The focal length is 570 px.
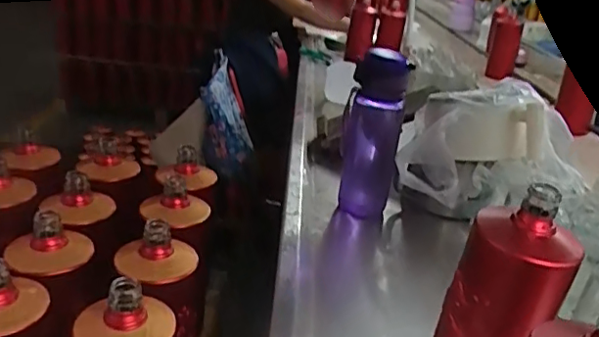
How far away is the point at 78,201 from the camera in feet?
2.041

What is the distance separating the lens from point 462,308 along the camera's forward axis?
17.93 inches

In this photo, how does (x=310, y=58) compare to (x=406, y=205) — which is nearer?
(x=406, y=205)

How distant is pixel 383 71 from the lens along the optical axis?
0.781 m

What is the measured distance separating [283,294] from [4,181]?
1.113 feet

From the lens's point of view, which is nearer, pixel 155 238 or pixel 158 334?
pixel 158 334

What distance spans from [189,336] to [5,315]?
0.614ft

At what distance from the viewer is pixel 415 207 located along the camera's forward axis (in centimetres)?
86.3

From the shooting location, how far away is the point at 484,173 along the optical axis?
79.9 centimetres

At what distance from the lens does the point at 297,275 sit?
0.670 metres

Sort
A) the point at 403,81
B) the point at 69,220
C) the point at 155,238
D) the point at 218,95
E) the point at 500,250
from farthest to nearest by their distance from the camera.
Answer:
the point at 218,95
the point at 403,81
the point at 69,220
the point at 155,238
the point at 500,250

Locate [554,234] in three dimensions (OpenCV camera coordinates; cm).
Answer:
(19.4, 5.0, 43.4)

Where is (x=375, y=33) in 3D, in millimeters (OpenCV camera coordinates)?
(255, -452, 1918)

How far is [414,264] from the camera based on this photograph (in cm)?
76.4

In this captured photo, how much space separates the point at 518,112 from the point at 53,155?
0.637 m

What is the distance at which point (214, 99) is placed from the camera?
1.341m

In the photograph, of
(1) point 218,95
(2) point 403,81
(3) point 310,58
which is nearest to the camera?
(2) point 403,81

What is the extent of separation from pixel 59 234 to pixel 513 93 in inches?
22.98

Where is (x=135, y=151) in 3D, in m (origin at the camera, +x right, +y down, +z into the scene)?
(-0.574, -0.060, 2.001)

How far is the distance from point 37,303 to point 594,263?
0.573 metres

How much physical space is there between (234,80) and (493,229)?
3.325 ft

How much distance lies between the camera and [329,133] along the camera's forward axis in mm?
1062

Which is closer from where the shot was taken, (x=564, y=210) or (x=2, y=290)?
(x=2, y=290)
